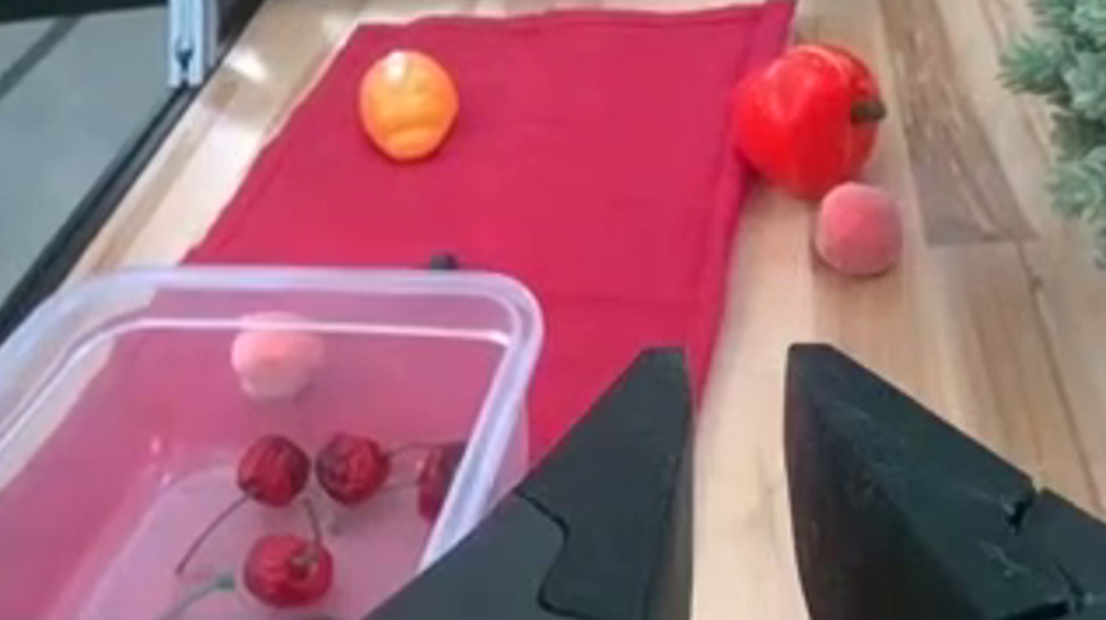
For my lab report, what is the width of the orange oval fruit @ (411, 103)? ~4.3 centimeters.
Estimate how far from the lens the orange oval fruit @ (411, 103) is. ~51.6 centimeters.
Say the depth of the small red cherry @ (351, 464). ~35.6 centimeters.
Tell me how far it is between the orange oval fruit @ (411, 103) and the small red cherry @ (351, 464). ~20.3 centimeters.
